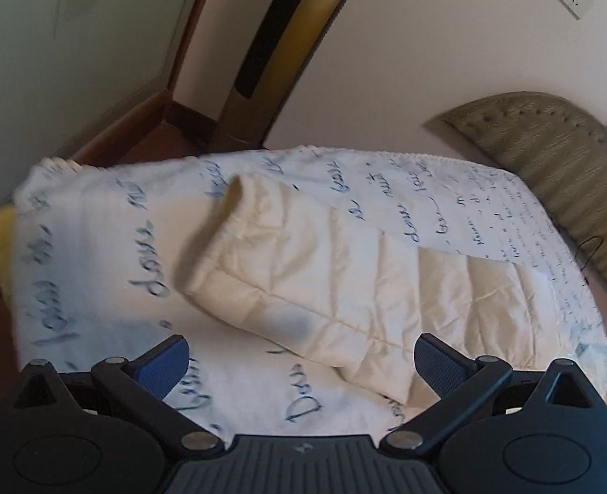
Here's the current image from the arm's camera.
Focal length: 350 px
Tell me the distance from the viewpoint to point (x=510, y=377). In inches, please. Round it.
3
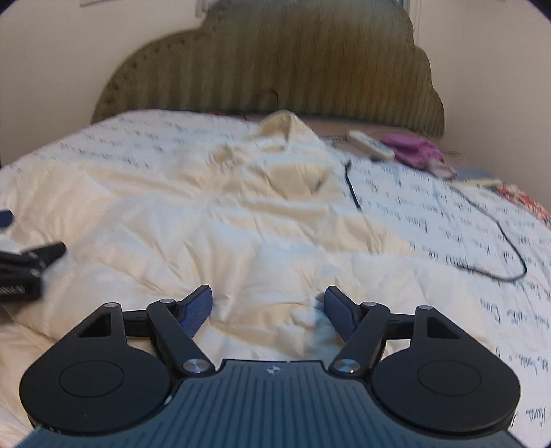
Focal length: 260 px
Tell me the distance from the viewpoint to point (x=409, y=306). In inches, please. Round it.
6
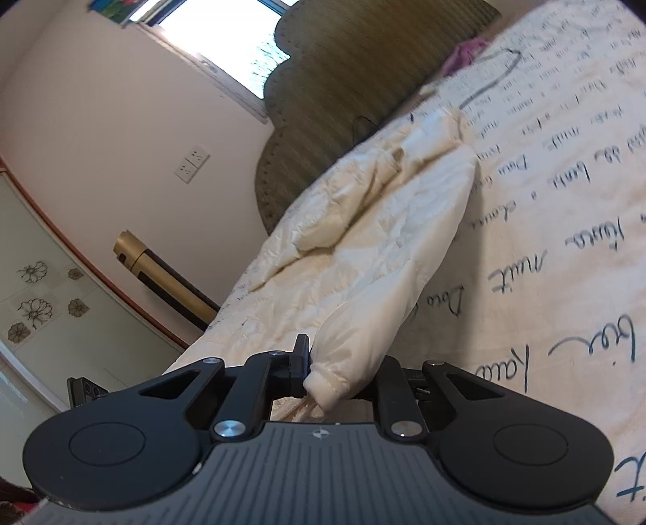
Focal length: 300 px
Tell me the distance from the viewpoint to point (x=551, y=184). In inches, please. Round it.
7
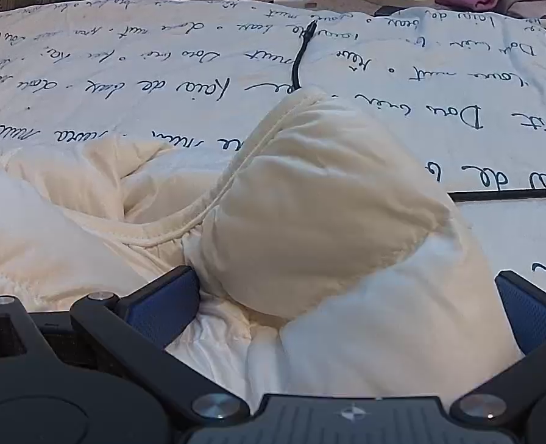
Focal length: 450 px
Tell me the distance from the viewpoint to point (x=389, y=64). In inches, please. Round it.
13
